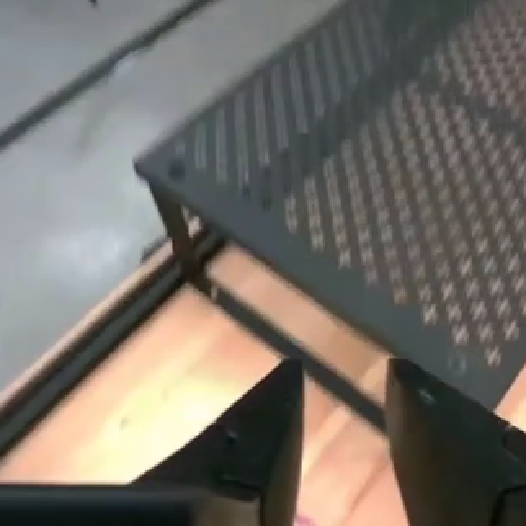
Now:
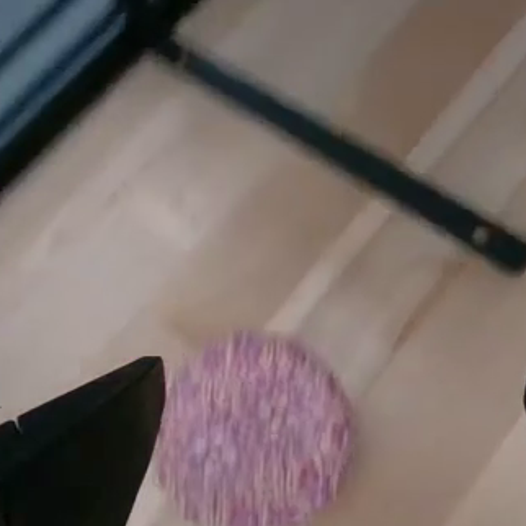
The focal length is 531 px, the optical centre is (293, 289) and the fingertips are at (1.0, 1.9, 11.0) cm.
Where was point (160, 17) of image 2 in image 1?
[199, 262]
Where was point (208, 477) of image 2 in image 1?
out of view
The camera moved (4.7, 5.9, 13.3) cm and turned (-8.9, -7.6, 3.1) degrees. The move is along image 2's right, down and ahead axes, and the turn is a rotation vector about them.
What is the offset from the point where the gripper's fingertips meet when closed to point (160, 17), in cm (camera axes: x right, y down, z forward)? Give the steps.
Same point in image 1: (199, 262)
Lens distortion: small
Without the rotation = (199, 262) rotated by (8.9, 7.6, -3.1) degrees = (266, 182)
Disparity in y = 182 − 17 = 165 px
Pixels from centre = 182 − 289 = -107 px
Depth = (focal length × move down − pixels from centre × move ahead) ÷ disparity = (531 × 5.9 − (-107) × 13.3) ÷ 165 = (3132.9 − (-1423.1)) ÷ 165 = 4556 ÷ 165 = 27.6 cm
Right of the camera ≈ -7.0 cm
Down from the camera ≈ -14.3 cm
Offset = (right, down, depth) − fingertips = (-7.0, -14.3, 27.6) − (1.0, 1.9, 11.0) = (-8.0, -16.2, 16.6) cm
Would the fingertips close on that exact spot? no
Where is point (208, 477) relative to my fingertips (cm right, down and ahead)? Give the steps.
Same point in image 1: out of view, so can't triangulate
Depth ≈ 15.6 cm
Right of the camera = (x − centre x) × depth ÷ focal length = (208 − 293) × 15.6 ÷ 531 = -2.5 cm
Down from the camera = (y − centre y) × depth ÷ focal length = (477 − 289) × 15.6 ÷ 531 = 5.5 cm
Offset = (right, down, depth) − fingertips = (-2.5, 5.5, 15.6) − (1.0, 1.9, 11.0) = (-3.5, 3.6, 4.6) cm
Would the fingertips close on that exact spot? no
